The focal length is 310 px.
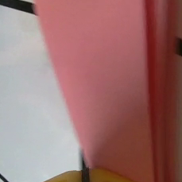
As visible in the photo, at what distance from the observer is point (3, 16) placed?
12.0 centimetres

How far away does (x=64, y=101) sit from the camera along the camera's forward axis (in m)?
0.104

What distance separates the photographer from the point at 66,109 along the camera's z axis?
0.364ft

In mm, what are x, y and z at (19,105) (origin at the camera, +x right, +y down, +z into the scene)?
(-31, 6, 135)

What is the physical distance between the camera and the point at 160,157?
86 mm

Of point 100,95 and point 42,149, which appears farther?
point 42,149

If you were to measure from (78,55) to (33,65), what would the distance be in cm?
3.1

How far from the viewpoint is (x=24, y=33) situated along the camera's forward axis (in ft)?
0.372

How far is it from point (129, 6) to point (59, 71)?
0.035 metres

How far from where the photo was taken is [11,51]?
0.124 m

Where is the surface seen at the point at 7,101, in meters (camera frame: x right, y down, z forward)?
(-0.038, 0.005, 0.141)

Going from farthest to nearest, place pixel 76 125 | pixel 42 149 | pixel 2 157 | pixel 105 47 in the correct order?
1. pixel 2 157
2. pixel 42 149
3. pixel 76 125
4. pixel 105 47

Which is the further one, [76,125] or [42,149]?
[42,149]

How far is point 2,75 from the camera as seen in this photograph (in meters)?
0.137

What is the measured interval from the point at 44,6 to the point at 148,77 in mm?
40

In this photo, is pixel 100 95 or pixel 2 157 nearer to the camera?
pixel 100 95

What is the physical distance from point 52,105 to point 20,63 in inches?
0.88

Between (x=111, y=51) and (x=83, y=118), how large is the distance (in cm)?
2.7

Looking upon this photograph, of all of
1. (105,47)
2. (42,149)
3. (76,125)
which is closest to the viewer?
(105,47)

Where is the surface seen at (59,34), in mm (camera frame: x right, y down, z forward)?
(-9, -17, 94)

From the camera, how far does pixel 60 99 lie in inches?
4.40

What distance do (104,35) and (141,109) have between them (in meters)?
0.022

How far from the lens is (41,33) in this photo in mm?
106
